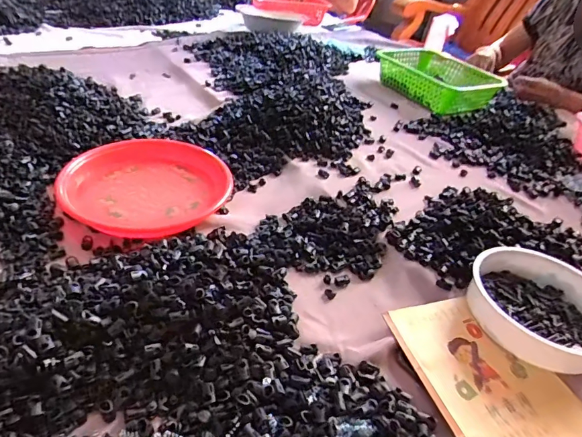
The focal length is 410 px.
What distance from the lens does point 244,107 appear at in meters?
0.868

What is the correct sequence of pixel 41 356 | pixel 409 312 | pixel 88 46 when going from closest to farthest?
1. pixel 41 356
2. pixel 409 312
3. pixel 88 46

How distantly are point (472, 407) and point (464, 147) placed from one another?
1.994 feet

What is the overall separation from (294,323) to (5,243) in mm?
388

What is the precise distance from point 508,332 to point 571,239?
1.002ft

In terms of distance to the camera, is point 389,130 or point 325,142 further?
point 389,130

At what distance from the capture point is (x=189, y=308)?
42.3 cm

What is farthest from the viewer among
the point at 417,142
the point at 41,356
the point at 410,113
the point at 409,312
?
the point at 410,113

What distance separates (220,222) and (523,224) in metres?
0.448

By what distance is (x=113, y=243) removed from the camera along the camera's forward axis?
54.7cm

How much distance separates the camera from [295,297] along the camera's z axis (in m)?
0.513

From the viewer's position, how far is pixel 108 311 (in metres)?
0.399

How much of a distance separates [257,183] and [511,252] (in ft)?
1.316

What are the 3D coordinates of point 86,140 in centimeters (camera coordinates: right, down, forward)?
(-37.1, -14.2, 71.5)

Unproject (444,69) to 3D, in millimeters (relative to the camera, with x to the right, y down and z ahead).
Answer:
(437, -426, 1203)

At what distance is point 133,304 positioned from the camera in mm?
402

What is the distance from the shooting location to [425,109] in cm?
102.4

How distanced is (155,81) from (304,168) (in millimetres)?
537

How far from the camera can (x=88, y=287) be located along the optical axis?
0.425m

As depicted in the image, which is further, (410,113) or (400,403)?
(410,113)

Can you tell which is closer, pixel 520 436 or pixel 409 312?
pixel 520 436

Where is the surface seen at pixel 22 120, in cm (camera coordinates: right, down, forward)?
(-48.6, -17.8, 70.6)

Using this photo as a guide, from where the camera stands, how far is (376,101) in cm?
104.6
